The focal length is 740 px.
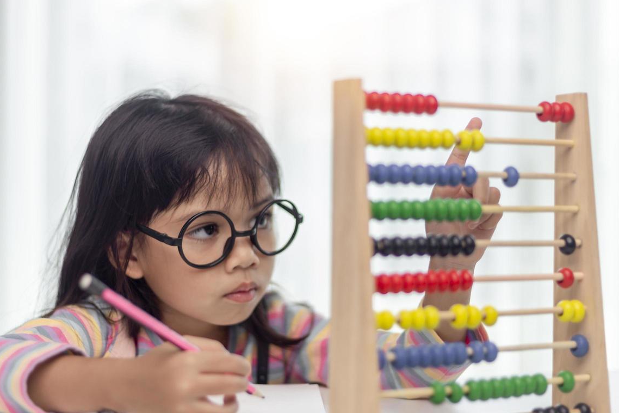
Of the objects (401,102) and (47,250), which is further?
(47,250)

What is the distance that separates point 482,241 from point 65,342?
56 cm

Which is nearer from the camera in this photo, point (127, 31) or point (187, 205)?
point (187, 205)

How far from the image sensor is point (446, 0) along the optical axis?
114 inches

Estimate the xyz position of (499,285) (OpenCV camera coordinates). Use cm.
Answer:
(75, 31, 291)

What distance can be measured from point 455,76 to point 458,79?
0.06 ft

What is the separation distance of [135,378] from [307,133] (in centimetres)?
216

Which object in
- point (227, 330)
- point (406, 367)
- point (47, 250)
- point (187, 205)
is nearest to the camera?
point (406, 367)

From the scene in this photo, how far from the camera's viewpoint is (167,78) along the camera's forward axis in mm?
2790

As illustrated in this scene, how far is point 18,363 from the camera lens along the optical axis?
826mm

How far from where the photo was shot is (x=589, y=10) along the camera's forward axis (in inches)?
115

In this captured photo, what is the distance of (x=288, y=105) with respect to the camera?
9.37ft

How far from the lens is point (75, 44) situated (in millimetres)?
2799

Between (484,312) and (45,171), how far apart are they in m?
2.35

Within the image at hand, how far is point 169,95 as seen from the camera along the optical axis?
4.56 ft

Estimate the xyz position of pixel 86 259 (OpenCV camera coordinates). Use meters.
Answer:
(-0.36, 0.09, 1.20)

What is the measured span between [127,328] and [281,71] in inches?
72.6

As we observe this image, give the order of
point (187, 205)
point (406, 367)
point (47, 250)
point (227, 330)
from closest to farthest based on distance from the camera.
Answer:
point (406, 367) < point (187, 205) < point (227, 330) < point (47, 250)

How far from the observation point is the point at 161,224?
1.11 metres

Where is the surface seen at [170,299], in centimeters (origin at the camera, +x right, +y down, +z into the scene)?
(-21, 14, 113)

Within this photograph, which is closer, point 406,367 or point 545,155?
point 406,367

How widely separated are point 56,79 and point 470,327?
238 cm

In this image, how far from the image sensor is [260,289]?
3.70ft
